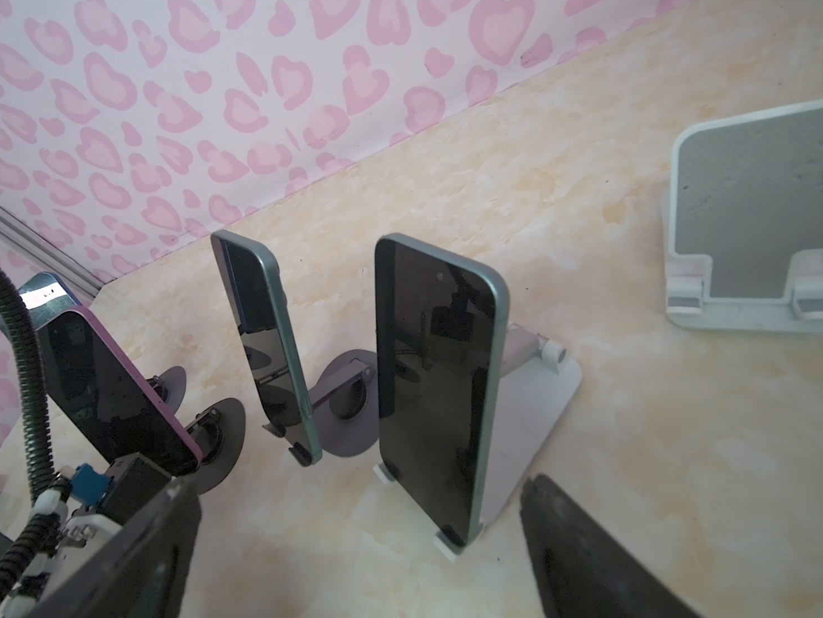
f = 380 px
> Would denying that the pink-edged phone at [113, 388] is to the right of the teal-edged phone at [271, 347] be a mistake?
no
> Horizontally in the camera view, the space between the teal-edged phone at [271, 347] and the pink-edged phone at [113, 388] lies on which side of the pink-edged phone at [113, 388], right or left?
right
